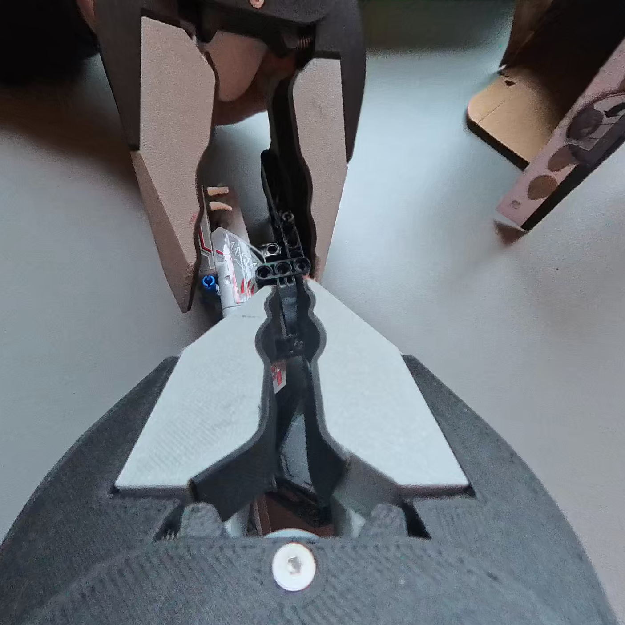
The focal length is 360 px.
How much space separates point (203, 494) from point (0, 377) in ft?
0.629

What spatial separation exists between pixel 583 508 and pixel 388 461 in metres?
0.171

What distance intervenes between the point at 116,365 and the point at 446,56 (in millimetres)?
312

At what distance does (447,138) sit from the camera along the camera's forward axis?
25.1 cm

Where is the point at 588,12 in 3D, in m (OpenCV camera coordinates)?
(0.175, -0.192, 0.245)

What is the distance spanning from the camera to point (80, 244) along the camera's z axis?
212mm

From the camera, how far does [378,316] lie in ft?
0.675

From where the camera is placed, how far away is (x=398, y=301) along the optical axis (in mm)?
209

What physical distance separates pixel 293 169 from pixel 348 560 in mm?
149

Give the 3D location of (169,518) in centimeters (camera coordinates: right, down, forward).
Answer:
(-2.4, 3.4, 5.7)

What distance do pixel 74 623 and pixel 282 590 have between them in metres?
0.026

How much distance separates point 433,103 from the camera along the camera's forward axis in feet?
0.855

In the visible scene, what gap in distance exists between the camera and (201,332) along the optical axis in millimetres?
197

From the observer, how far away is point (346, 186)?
0.770 ft

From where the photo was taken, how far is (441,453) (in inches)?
2.81

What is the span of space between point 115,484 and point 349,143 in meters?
0.155

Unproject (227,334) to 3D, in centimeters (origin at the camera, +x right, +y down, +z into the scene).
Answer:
(-2.5, 0.6, 10.2)

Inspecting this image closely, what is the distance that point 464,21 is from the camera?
289 mm
